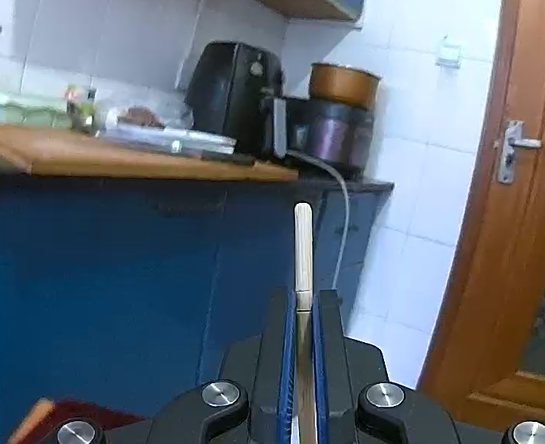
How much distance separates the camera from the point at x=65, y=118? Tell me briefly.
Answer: Around 915mm.
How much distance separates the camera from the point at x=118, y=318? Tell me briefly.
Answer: Around 719mm.
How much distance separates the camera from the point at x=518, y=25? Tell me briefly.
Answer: Around 1140mm.
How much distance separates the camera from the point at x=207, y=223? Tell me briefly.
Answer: Around 841mm.
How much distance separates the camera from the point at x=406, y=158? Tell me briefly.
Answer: Around 1463mm.
